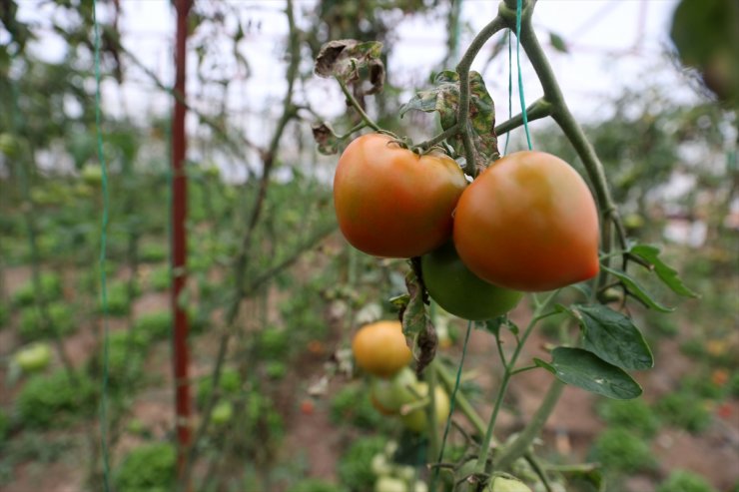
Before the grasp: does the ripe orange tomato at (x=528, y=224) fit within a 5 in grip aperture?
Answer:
yes
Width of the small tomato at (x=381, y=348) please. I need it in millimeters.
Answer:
55
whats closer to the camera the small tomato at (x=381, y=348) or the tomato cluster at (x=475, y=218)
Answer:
tomato cluster
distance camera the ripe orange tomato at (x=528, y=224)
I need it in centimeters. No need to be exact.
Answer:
24
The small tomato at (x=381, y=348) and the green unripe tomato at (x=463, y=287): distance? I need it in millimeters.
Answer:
238
